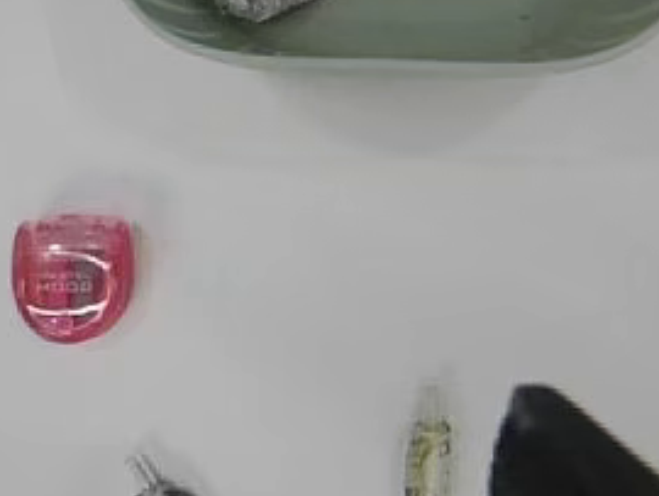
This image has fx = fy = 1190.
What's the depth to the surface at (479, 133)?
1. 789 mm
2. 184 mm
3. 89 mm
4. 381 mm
4
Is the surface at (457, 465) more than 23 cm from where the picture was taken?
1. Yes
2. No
1
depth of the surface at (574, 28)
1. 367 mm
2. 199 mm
1
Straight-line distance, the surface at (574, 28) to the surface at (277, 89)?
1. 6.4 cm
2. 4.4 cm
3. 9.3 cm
3
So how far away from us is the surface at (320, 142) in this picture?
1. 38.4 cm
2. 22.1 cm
1
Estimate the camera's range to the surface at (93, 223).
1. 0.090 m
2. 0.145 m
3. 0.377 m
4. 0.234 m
3
